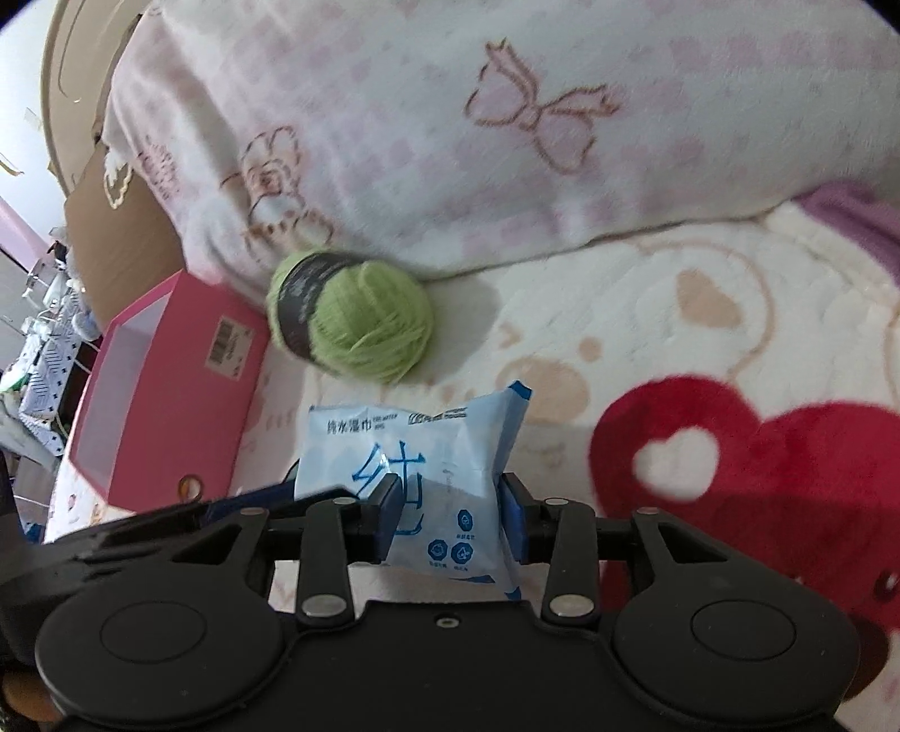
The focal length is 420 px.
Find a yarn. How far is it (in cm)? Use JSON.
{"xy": [342, 311], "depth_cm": 21.4}
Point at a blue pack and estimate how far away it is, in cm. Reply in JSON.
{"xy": [451, 456], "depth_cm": 13.8}
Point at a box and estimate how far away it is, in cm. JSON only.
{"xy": [157, 433], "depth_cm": 27.4}
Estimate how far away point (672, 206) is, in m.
0.178
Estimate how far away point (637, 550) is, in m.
0.080
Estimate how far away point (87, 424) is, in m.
0.405
